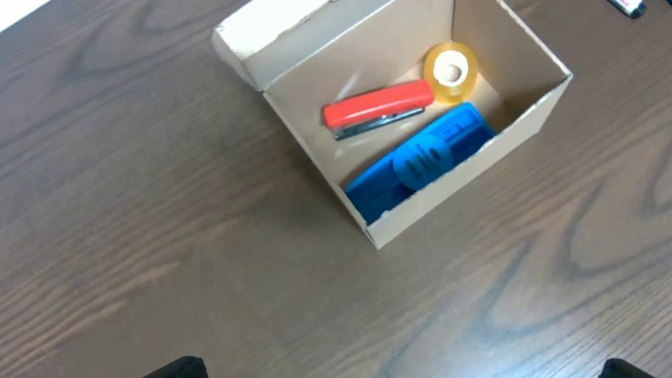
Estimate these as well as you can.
1. distance camera the blue magnetic whiteboard duster @ (453, 137)
Reply in plain English.
The blue magnetic whiteboard duster @ (453, 137) has a depth from the camera of 376 mm.
2. distance the blue magnetic whiteboard duster @ (453, 137) and the tape roll @ (450, 66)
Reply in plain English.
Taking depth into account, the blue magnetic whiteboard duster @ (453, 137) and the tape roll @ (450, 66) are 78 mm apart.
3. narrower than 100 mm, the tape roll @ (450, 66)? Return a boolean.
true
